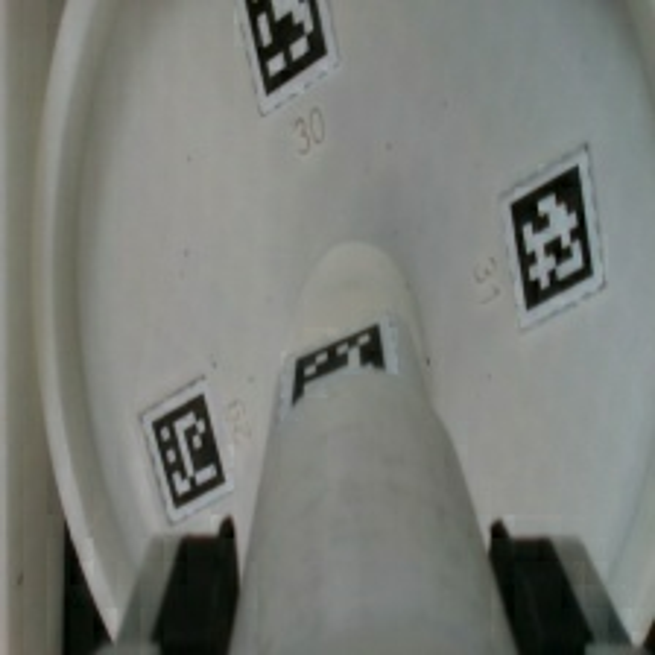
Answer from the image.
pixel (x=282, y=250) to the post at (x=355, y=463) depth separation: 0.08 m.
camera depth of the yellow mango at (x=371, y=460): Not in view.
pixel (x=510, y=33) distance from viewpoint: 0.13 m.
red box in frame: No.
